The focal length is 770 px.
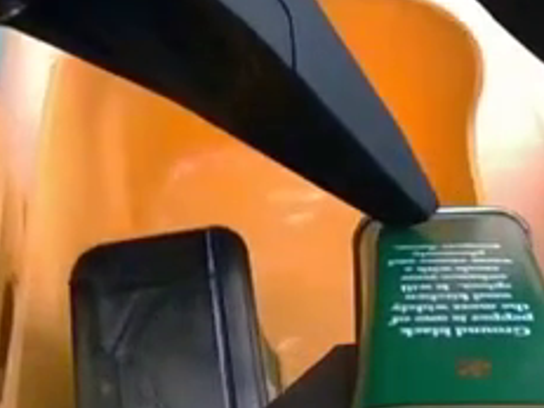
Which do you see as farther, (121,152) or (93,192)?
(121,152)

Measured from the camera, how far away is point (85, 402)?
130 millimetres

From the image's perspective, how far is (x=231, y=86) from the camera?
0.121m

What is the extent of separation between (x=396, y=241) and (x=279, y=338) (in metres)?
0.103

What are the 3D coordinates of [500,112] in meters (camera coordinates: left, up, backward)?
(-0.076, 0.030, -0.251)

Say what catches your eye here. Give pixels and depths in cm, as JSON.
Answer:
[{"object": "black box", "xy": [166, 376], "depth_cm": 13.0}, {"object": "green pepper tin", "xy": [476, 343], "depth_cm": 8.9}]

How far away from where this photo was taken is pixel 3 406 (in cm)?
14.0

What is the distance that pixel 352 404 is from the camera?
0.084 metres

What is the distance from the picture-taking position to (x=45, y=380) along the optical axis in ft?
0.501

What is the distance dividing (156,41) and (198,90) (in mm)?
10

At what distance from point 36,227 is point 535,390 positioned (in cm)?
11.0

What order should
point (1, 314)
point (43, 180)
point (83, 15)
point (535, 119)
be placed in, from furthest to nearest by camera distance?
1. point (535, 119)
2. point (43, 180)
3. point (1, 314)
4. point (83, 15)

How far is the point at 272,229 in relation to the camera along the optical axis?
23.2 cm

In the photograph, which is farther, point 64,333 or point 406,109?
point 406,109

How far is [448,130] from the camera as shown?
20.4 centimetres

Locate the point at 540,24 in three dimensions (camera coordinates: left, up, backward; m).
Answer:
(-0.056, 0.037, -0.157)

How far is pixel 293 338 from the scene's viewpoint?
0.715 feet

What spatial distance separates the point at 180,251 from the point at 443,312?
0.058 metres
